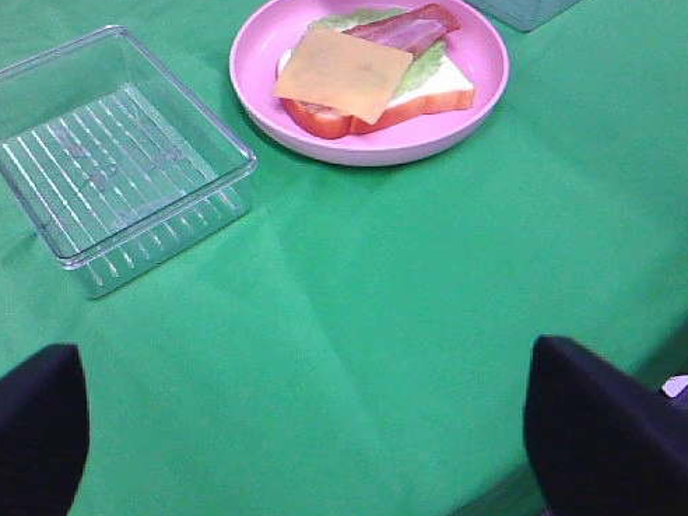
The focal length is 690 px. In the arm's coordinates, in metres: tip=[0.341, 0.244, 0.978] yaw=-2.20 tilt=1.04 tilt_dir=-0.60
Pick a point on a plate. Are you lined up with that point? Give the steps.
Plate: pixel (474, 98)
Spot straight below the gripper: below the image
Error right in the image ≈ 0.124 m
Error up in the image ≈ 0.334 m
Image right, in the arm's axes = (cos(yaw), sin(yaw)) = (cos(-2.20), sin(-2.20)) = (-0.589, -0.808)
Image up, in the arm's axes = (-sin(yaw), cos(yaw)) = (0.808, -0.589)
Move = error right × image right + error up × image up = 0.124 × (-0.589, -0.808) + 0.334 × (0.808, -0.589) = (0.197, -0.297) m
New position = tip + move = (0.341, 0.244) + (0.197, -0.297) = (0.538, -0.053) m
Distance to move = √(0.197² + (-0.297)²) = 0.356 m
Lined up (within 0.02 m)? 0.356 ≥ 0.02, so no
